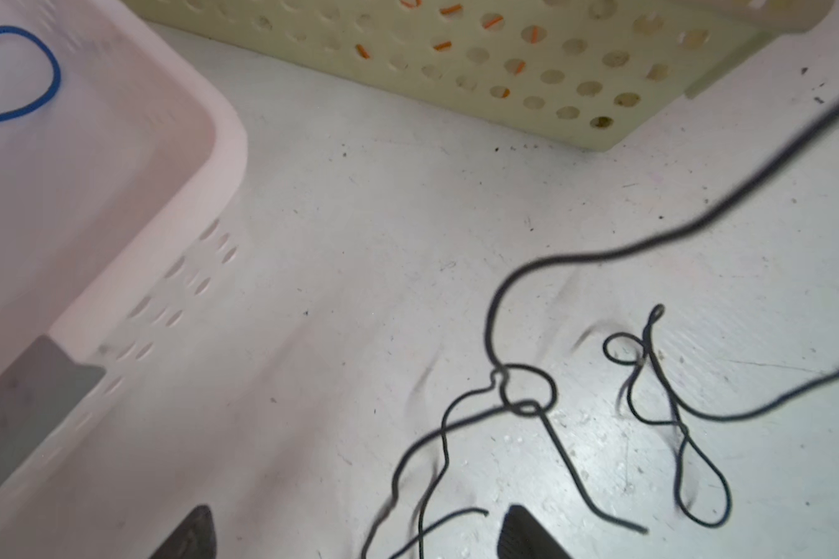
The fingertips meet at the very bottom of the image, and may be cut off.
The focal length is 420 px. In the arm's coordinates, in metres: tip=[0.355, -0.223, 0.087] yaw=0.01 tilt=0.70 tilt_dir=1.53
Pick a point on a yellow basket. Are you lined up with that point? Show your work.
Yellow basket: at (550, 32)
Spot straight below the gripper: (346, 477)
Offset right in the picture ~ 0.064 m
Offset up in the picture ~ 0.136 m
Picture right, in the arm's axes = (cos(yaw), sin(yaw)) = (cos(0.01), sin(0.01)) = (1.000, 0.010)
Picture up, in the arm's axes = (-sin(yaw), cos(yaw)) = (-0.010, 1.000)
Move = offset right * picture right + offset up * picture up = 0.064 * (1.000, 0.010) + 0.136 * (-0.010, 1.000) = (0.063, 0.137) m
Goal = tip + move = (0.355, -0.223) + (0.063, 0.137) = (0.418, -0.086) m
Distance to move = sqrt(0.063**2 + 0.137**2) = 0.151 m
Lined up (within 0.02 m)? 0.151 >= 0.02, so no
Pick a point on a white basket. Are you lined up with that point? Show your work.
White basket: at (74, 242)
Spot straight below the gripper: (346, 477)
Offset right in the picture ~ -0.114 m
Offset up in the picture ~ 0.090 m
Picture right, in the arm's axes = (cos(yaw), sin(yaw)) = (cos(0.01), sin(0.01)) = (1.000, 0.010)
Picture up, in the arm's axes = (-sin(yaw), cos(yaw)) = (-0.010, 1.000)
Move = offset right * picture right + offset up * picture up = -0.114 * (1.000, 0.010) + 0.090 * (-0.010, 1.000) = (-0.115, 0.089) m
Goal = tip + move = (0.355, -0.223) + (-0.115, 0.089) = (0.240, -0.134) m
Distance to move = sqrt((-0.115)**2 + 0.089**2) = 0.145 m
Lined up (within 0.02 m)? 0.145 >= 0.02, so no
